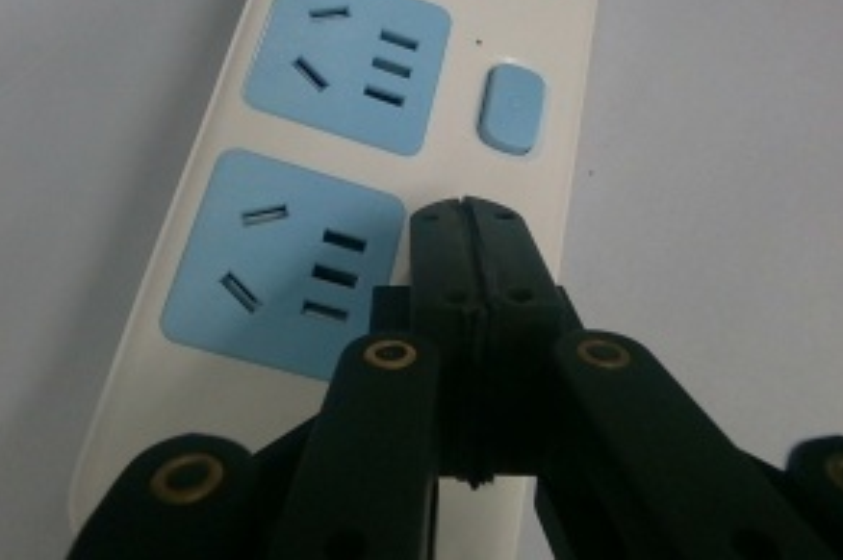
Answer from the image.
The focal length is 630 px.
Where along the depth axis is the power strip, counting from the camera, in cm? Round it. About 12 cm.
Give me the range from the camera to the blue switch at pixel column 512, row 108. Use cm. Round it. I'd estimate 12 cm.
